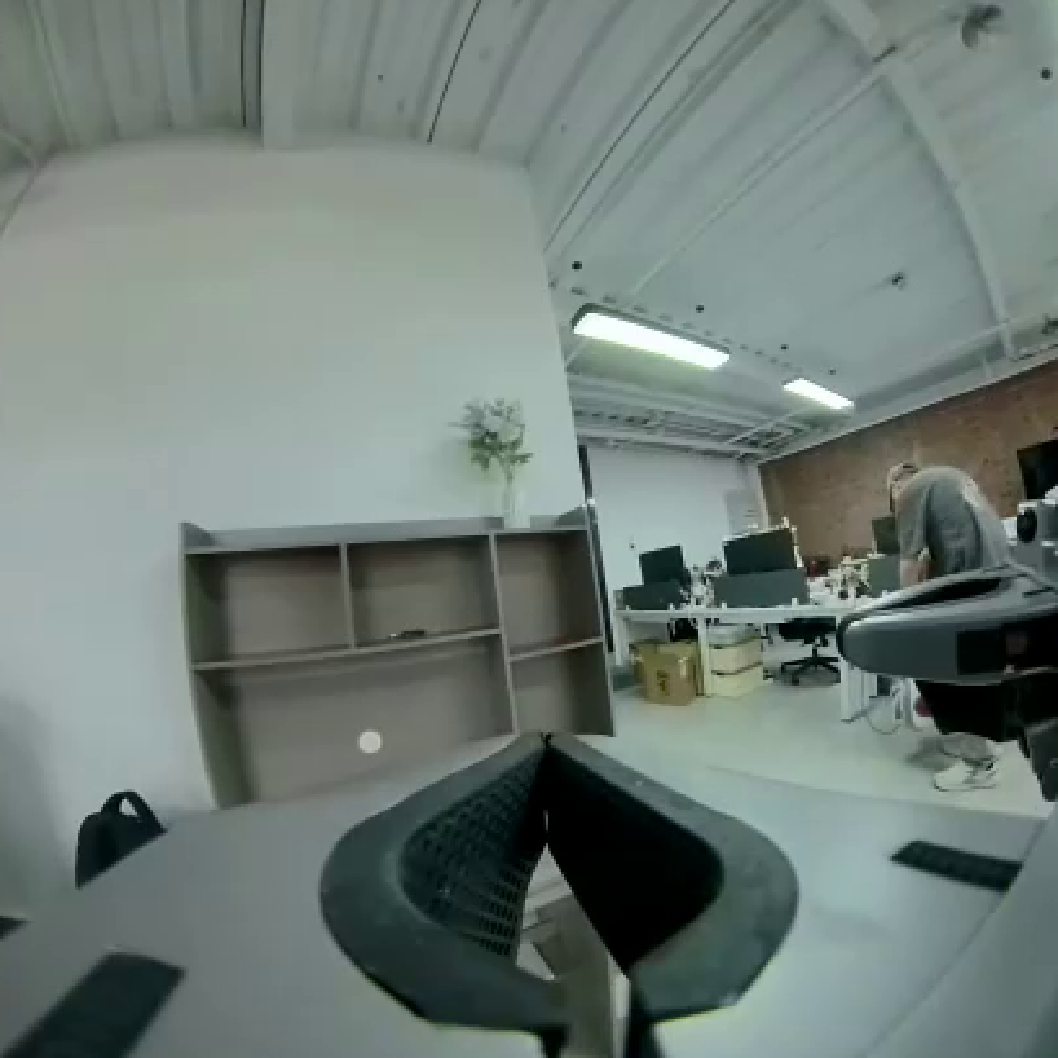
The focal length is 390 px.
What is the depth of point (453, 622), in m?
0.941
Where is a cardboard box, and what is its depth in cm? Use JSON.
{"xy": [663, 668], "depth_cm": 366.8}
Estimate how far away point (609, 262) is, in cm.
211.2
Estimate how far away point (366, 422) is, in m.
0.918
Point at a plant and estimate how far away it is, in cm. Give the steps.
Pixel: (492, 425)
Opposite edges: (485, 401), (500, 469)
Size in pixels = √((500 − 485)² + (469 − 401)²) = 70 px
Physical size ≈ 16.7 cm
Depth = focal length × physical size / size in pixels = 390 × 16.7 / 70 = 93.0 cm
